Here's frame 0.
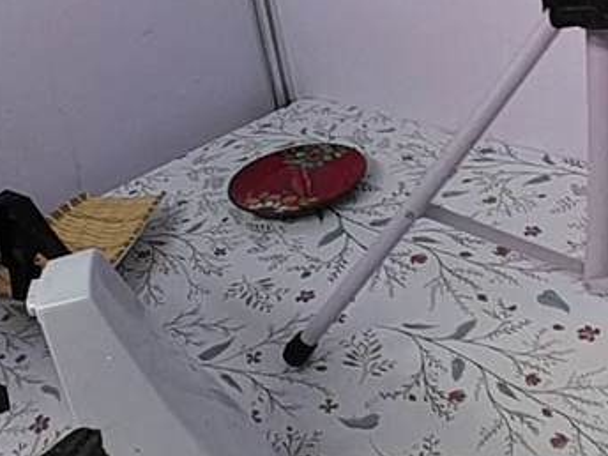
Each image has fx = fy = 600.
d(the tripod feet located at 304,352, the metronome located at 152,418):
203 mm
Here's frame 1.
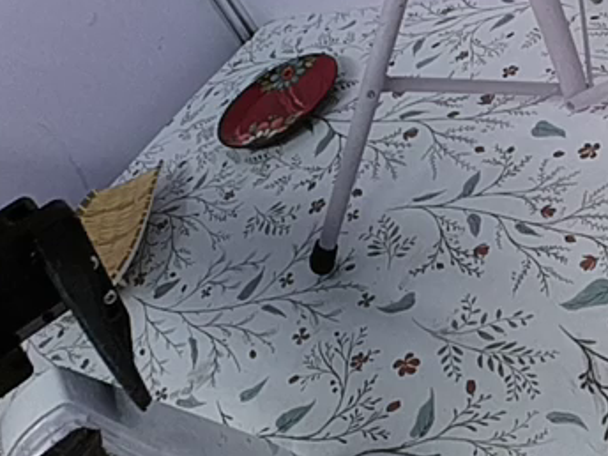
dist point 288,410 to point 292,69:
450 mm
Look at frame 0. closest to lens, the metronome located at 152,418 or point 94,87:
The metronome located at 152,418
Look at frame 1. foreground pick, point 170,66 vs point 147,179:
Point 147,179
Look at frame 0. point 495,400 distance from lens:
377 mm
